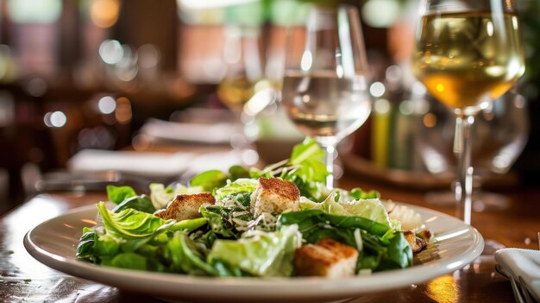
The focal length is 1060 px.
The maximum extent of the salad greens is roughly 7.7 inches.
Comparing the salad greens and the wine glass at pixel (327,78), the smaller distance from the camera belongs to the salad greens.
Looking at the green lettuce leaf at pixel (347,231) and the white napkin at pixel (131,162), the one further back is the white napkin.
As the crow flies, the wine glass at pixel (327,78) to the white napkin at pixel (131,162) is 15.6 inches.
A grasp on the wine glass at pixel (327,78) requires a jaw opening of about 2.8 inches.
